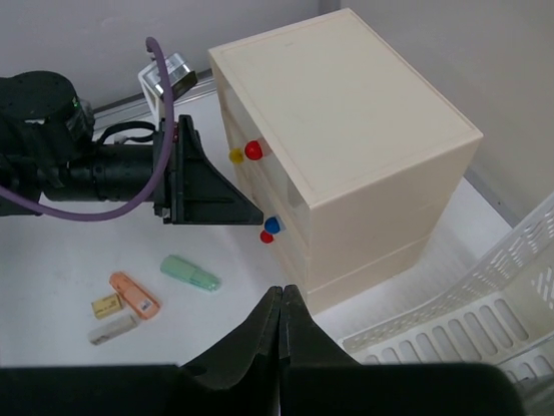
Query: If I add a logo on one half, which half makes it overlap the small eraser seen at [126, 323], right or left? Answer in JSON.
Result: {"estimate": "left"}
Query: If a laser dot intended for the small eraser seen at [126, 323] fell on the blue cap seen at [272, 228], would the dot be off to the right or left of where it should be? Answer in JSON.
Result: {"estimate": "right"}
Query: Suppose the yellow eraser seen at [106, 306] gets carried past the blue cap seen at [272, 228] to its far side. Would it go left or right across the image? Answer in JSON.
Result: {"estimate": "right"}
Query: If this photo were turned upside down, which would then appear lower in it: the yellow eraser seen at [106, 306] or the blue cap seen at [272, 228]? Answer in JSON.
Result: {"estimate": "the blue cap"}
